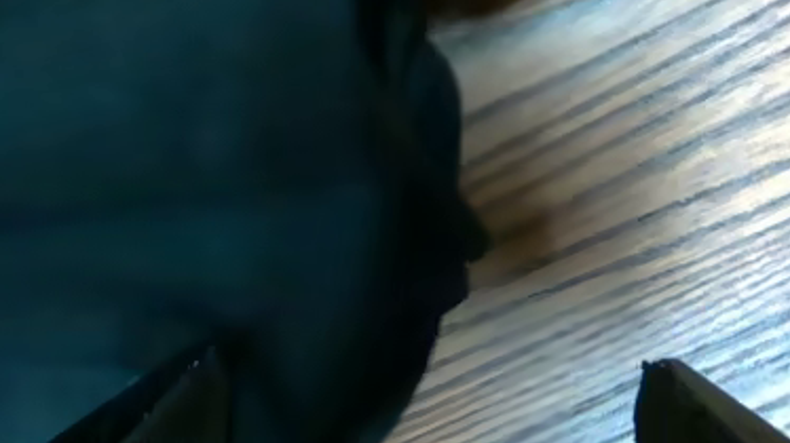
Q1. Determine the vertical component, in the gripper camera image, of the cloth at (189,43)'s offset from the gripper's pointing line. No need to be exact.
A1. up: 4 cm

Q2. Quick check: fingertips to the cloth at (189,43), along the approach axis, how far? No need to be exact.
A2. 4 cm

Q3. Give the horizontal offset in the image from the fingertips to the cloth at (189,43). No need to be exact.
A3. left: 4 cm

